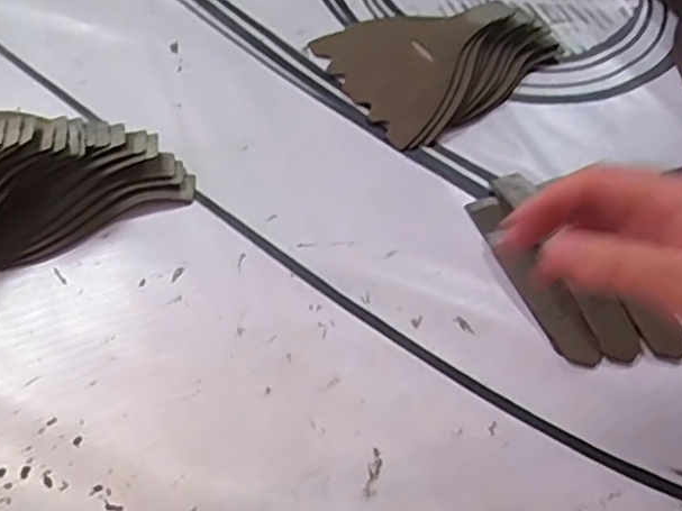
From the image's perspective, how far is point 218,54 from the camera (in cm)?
57.4

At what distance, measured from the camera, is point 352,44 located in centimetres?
57.7

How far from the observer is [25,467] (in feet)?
1.178

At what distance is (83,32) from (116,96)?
0.291ft

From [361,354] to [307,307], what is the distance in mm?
47

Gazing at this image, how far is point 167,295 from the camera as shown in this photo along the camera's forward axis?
16.88 inches

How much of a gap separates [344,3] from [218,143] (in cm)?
21.7

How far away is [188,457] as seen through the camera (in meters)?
0.368

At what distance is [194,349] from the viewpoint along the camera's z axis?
1.342 feet

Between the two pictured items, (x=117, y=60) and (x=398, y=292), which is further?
(x=117, y=60)

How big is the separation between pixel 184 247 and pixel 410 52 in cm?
25.8

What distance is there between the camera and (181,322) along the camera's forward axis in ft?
1.375

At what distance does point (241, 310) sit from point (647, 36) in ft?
1.570

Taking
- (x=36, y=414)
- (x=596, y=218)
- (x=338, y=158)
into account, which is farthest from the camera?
(x=338, y=158)

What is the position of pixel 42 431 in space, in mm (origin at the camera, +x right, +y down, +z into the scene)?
(-166, 98, 371)

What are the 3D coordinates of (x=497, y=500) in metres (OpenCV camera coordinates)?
(0.086, 0.136, 0.374)

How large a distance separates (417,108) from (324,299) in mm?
188

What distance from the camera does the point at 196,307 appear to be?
1.400 ft

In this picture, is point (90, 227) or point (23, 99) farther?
point (23, 99)

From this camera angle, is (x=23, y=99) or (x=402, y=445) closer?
(x=402, y=445)

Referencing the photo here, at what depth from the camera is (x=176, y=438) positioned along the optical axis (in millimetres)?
374

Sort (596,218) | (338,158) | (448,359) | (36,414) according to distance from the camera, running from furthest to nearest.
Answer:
(338,158), (448,359), (36,414), (596,218)

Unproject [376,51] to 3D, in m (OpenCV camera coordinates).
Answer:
(0.030, -0.173, 0.570)
